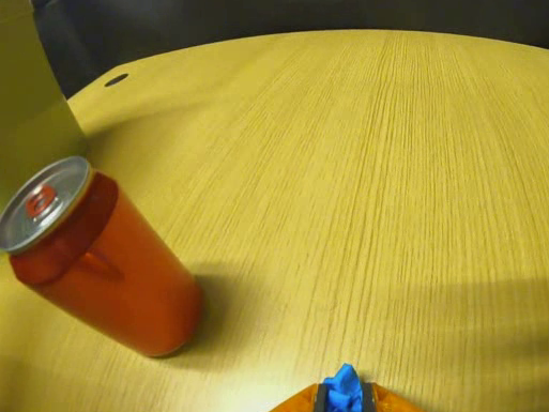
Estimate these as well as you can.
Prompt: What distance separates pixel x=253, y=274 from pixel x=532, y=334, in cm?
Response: 16.1 centimetres

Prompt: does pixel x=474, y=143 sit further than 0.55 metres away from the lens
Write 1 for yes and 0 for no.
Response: 0

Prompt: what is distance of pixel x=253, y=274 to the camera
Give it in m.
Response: 0.203 metres

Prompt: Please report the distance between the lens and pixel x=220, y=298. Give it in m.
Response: 0.196 metres

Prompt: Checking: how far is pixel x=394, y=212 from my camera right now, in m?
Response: 0.216 metres

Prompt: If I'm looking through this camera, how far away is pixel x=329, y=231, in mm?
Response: 216 millimetres

